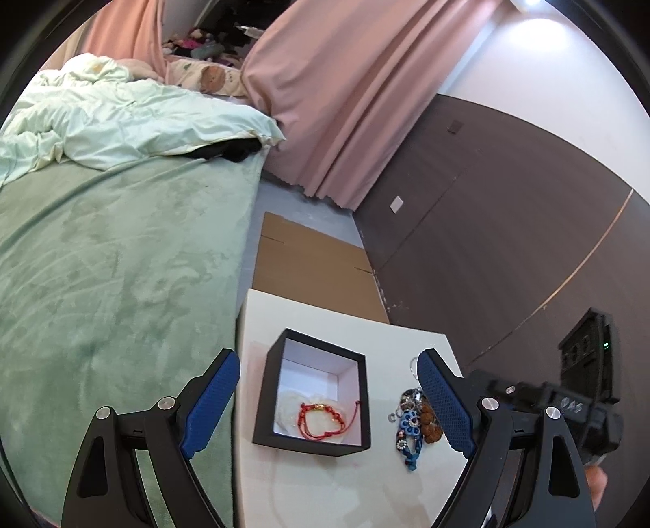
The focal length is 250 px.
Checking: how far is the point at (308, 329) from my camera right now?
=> 34.9 centimetres
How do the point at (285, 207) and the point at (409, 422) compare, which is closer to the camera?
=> the point at (409, 422)
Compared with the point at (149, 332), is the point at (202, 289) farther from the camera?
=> yes
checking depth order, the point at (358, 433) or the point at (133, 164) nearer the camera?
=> the point at (358, 433)
